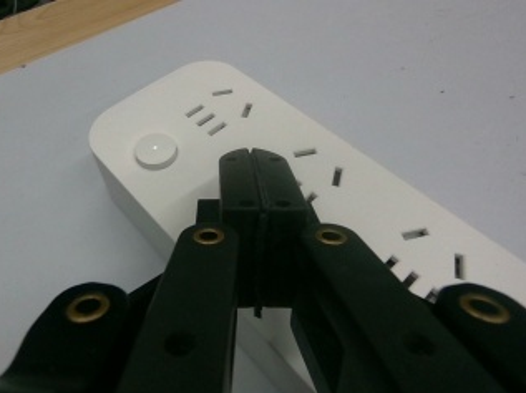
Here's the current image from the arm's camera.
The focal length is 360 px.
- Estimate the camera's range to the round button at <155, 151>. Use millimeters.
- 122 millimeters
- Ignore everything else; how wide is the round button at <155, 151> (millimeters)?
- 14 millimeters
